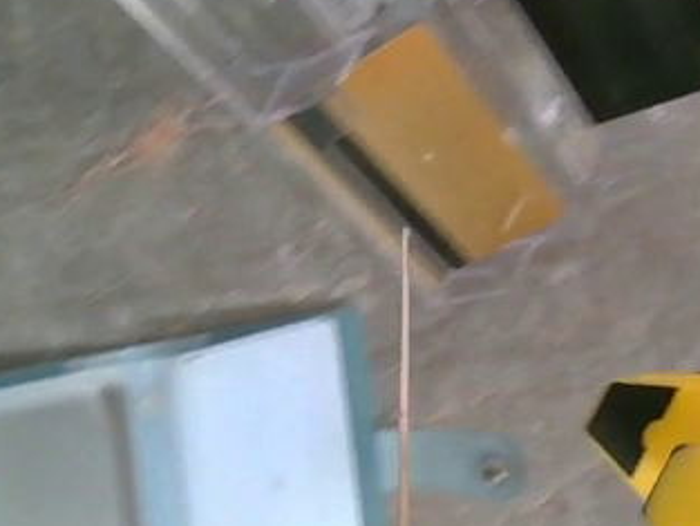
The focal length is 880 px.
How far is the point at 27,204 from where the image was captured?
211 mm

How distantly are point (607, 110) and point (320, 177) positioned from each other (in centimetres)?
9.9

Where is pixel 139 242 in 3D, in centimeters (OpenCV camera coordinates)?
(-5.4, -0.5, 23.2)

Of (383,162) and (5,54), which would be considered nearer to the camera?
(5,54)

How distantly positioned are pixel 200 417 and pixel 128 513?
0.101 feet

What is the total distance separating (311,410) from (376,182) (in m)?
0.073

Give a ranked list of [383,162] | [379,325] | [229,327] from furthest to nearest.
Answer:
[379,325] → [383,162] → [229,327]

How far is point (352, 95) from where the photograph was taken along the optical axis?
0.256 metres

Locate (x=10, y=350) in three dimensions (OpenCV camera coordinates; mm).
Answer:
(-79, 20, 206)

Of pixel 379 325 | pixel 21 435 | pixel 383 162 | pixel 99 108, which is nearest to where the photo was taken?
pixel 21 435

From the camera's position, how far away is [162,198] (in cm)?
23.8

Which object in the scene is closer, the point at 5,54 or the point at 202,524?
the point at 5,54

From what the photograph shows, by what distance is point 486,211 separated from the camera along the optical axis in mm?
289

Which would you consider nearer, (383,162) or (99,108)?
(99,108)

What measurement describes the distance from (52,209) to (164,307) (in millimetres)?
39

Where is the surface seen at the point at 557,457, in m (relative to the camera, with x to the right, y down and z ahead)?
(0.090, 0.084, 0.373)

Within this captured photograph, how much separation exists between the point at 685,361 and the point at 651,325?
0.151 feet

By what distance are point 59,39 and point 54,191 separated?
0.037 m

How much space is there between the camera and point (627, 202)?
42.6 cm

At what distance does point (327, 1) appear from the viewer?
0.807ft

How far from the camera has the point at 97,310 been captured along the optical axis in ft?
0.730

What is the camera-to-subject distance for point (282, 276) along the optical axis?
0.266 meters

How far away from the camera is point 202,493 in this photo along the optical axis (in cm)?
23.1
